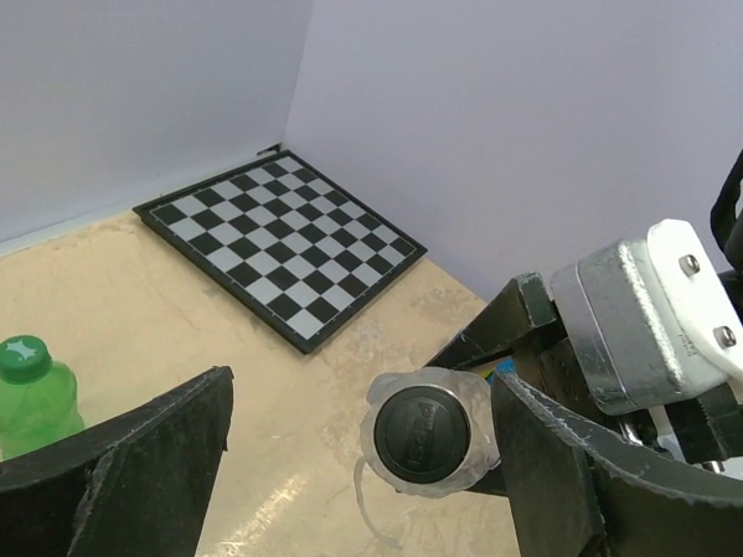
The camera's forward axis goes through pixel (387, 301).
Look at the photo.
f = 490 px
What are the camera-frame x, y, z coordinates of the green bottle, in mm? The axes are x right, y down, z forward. [-260, 83, 352]
